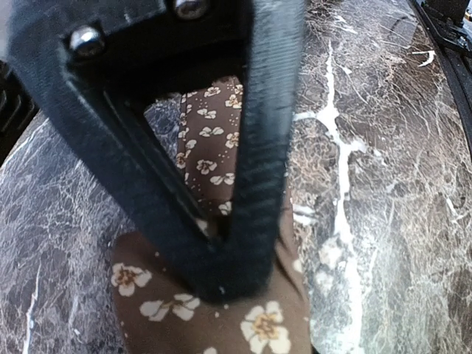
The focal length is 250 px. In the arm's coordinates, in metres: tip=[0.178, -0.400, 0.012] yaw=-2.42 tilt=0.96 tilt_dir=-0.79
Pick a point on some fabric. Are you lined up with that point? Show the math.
Fabric: at (200, 324)
Where the gripper would land, going straight down: (235, 312)
Gap right in the image ≈ -0.005 m
Gap up in the image ≈ -0.004 m
Image right, in the arm's axes = (cos(yaw), sin(yaw)) = (cos(-2.42), sin(-2.42)) = (-0.751, -0.661)
Image up, in the arm's axes = (-sin(yaw), cos(yaw)) = (0.661, -0.751)
Move = gap right × image right + gap up × image up = -0.005 × (-0.751, -0.661) + (-0.004) × (0.661, -0.751) = (0.001, 0.006) m
New position = tip + move = (0.178, -0.400) + (0.001, 0.006) = (0.179, -0.394) m
Distance to move = √(0.001² + 0.006²) = 0.006 m
Lined up (within 0.02 m)? 0.006 < 0.02, so yes
